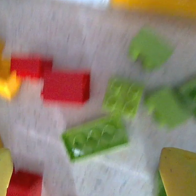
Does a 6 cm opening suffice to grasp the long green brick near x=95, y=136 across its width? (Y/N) Y
